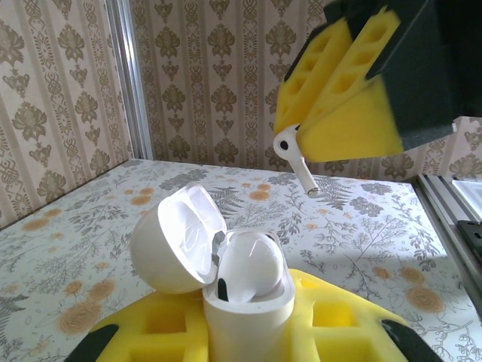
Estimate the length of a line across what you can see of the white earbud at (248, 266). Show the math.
True size: about 1.6 cm
Edges: (219, 266), (282, 266)
Apparent size = 282 - 219 = 63 px
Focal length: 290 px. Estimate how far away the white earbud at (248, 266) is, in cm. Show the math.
Distance from the camera = focal length * true size / apparent size = 290 * 1.6 / 63 = 7.4 cm
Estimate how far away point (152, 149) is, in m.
0.86
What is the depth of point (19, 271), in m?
0.40
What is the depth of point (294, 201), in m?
0.57
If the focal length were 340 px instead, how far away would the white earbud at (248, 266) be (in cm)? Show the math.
Distance from the camera = focal length * true size / apparent size = 340 * 1.6 / 63 = 8.6 cm
